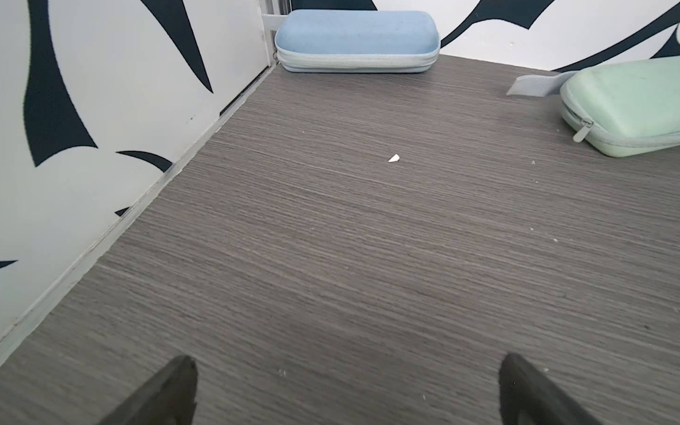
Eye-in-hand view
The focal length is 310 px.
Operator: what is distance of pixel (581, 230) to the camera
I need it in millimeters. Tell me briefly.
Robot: Somewhere near 222 millimeters.
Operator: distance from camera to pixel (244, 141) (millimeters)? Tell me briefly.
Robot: Depth: 298 millimeters.
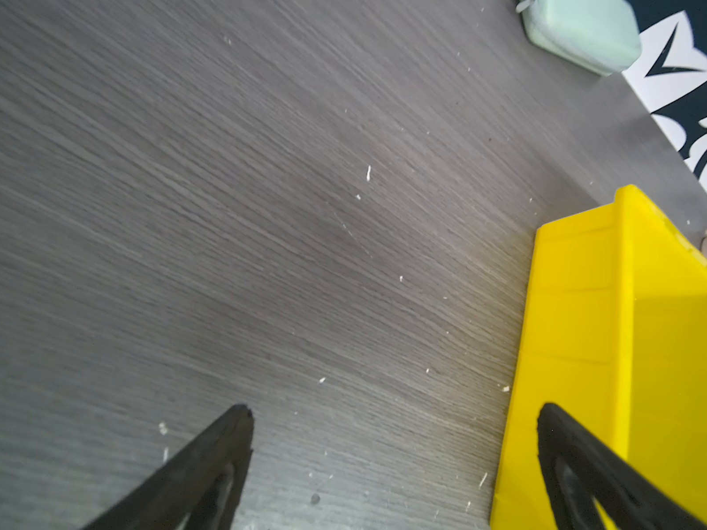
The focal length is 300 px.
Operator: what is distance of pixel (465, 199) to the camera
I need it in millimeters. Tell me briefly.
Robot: Somewhere near 222 millimeters.
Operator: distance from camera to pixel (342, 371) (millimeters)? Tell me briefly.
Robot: Depth: 169 millimeters.
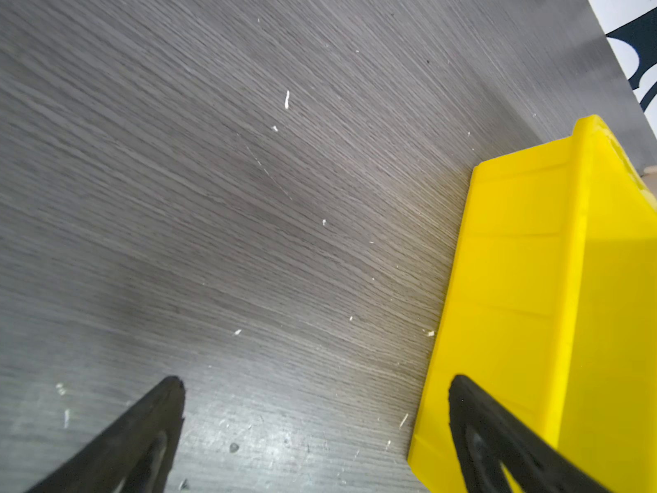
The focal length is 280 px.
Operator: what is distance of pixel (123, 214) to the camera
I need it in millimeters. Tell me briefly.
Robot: Somewhere near 112 millimeters.
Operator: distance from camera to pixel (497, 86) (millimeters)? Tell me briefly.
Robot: Depth: 262 millimeters.
